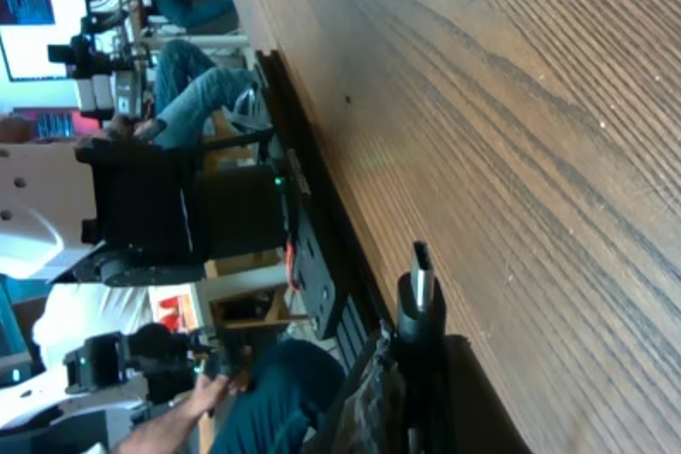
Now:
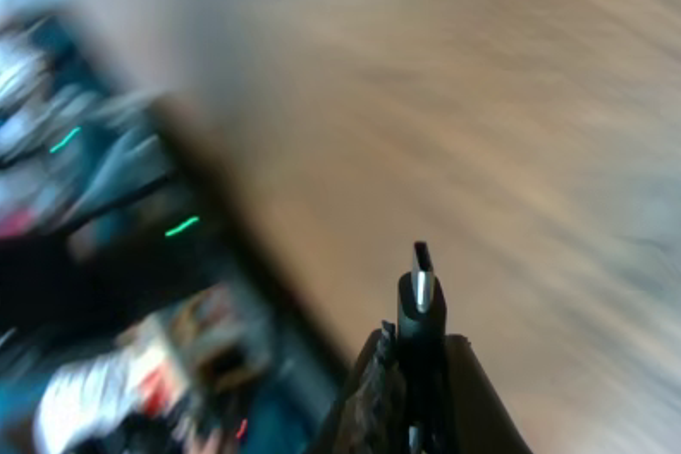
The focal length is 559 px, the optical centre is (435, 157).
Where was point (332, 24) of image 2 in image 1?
[546, 51]
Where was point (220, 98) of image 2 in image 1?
[375, 77]
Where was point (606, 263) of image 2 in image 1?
out of view
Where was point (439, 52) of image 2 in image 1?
[672, 117]
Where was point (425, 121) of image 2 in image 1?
[623, 176]
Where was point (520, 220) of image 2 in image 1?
out of view
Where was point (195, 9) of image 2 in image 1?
out of view
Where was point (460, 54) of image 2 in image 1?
out of view
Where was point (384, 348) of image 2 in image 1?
on the gripper
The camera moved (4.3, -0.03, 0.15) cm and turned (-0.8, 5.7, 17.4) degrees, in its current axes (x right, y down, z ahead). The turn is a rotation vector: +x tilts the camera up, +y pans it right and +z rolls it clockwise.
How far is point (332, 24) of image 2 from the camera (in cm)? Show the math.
Same point in image 1: (546, 51)
Lens distortion: small
With the camera's turn undone = (546, 51) rotated by (0.8, -5.7, -17.4) degrees = (453, 24)
Parallax in x = 453 - 332 = 121 px
Pixels from centre = 453 - 435 = 18 px
Depth = (focal length * move right - pixels from centre * move ahead) / parallax = (559 * 4.3 - 18 * 0.15) / 121 = (2403.7 - 2.7) / 121 = 2401 / 121 = 19.8 cm
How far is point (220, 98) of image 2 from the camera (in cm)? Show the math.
Same point in image 1: (375, 77)
Lens distortion: small
With the camera's turn undone = (375, 77) rotated by (0.8, -5.7, -17.4) degrees = (296, 98)
Parallax in x = 296 - 220 = 76 px
Pixels from centre = 296 - 435 = -139 px
Depth = (focal length * move right - pixels from centre * move ahead) / parallax = (559 * 4.3 - (-139) * 0.15) / 76 = (2403.7 - (-20.85)) / 76 = 2424.55 / 76 = 31.9 cm
